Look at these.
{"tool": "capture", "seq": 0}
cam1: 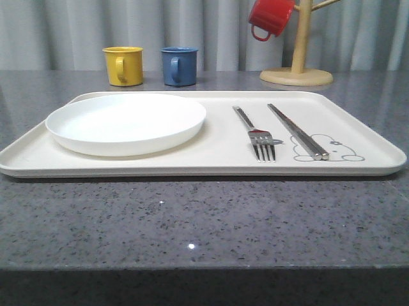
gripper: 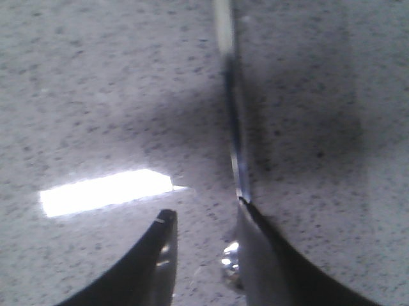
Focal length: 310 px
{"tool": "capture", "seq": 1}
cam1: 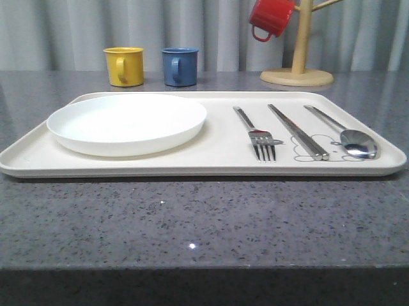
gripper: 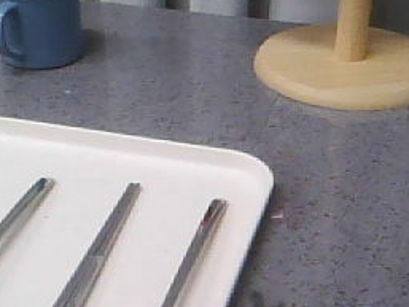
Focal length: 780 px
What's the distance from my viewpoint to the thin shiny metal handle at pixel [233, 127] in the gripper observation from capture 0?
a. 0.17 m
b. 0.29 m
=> a
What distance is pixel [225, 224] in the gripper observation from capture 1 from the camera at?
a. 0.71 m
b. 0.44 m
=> b
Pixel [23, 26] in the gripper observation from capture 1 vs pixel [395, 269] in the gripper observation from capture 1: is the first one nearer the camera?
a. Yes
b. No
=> b
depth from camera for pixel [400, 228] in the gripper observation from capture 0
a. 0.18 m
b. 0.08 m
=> a
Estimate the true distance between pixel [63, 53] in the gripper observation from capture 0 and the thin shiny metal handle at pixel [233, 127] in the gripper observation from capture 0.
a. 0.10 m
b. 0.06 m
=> a
